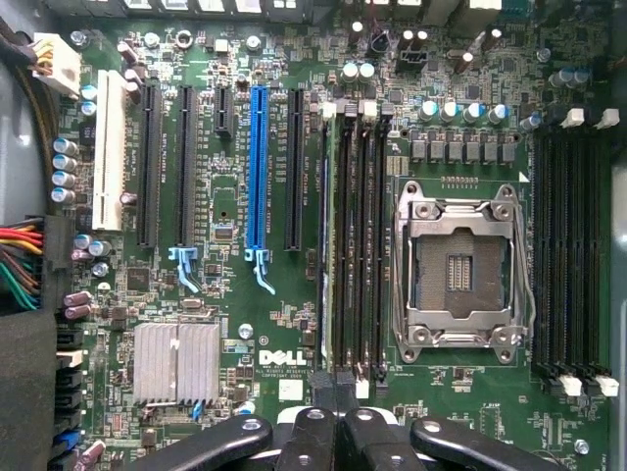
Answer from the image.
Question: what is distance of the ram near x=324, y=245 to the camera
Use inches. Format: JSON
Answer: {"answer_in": 8.6}

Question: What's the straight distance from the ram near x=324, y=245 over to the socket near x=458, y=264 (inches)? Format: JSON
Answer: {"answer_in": 3.0}

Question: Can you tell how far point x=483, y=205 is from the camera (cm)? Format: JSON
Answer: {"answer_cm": 21.9}

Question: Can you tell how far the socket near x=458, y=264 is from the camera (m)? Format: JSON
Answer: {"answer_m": 0.220}

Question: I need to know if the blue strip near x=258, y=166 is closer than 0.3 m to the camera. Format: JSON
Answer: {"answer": true}

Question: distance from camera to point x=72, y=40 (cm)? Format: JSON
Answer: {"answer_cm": 21.8}

